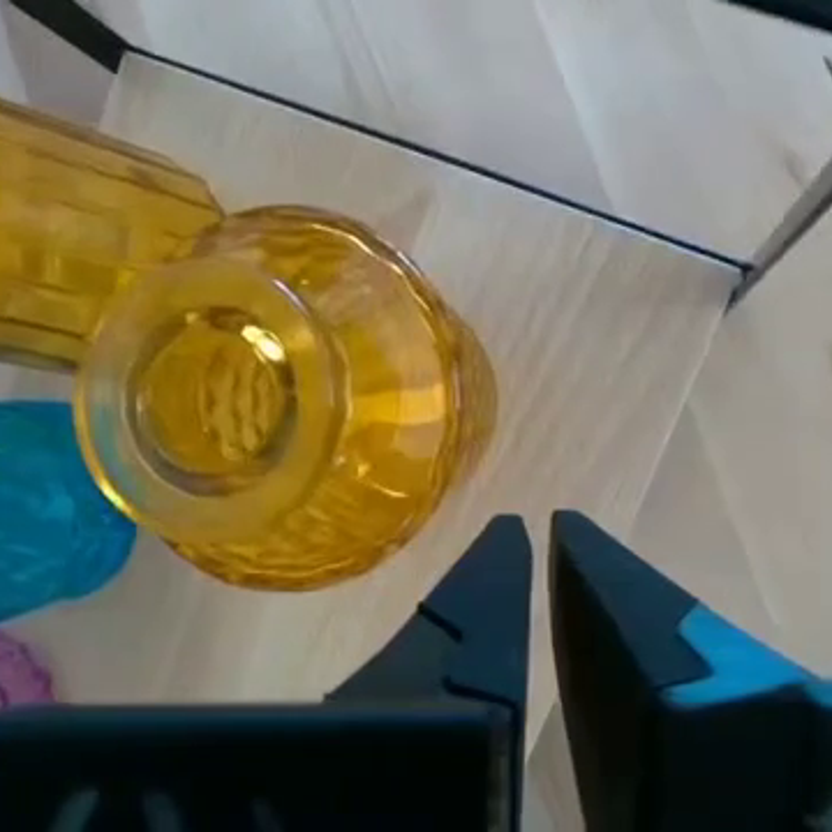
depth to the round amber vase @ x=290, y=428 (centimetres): 12
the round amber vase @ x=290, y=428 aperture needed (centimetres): 6
